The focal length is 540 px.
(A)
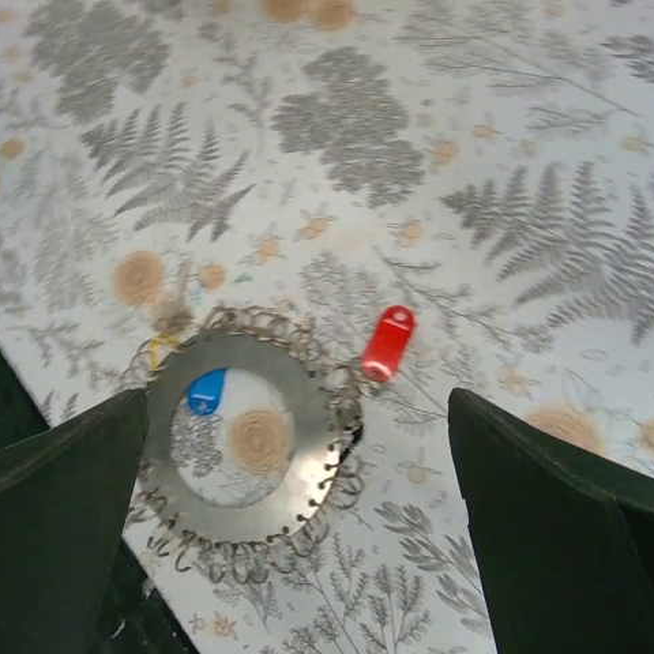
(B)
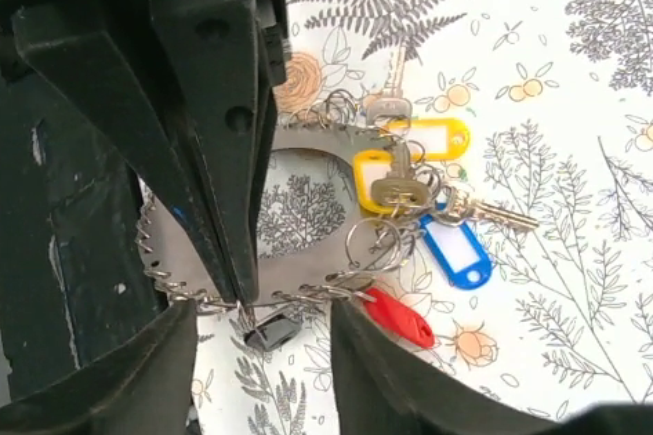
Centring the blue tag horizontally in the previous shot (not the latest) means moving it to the right.
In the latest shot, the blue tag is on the right.
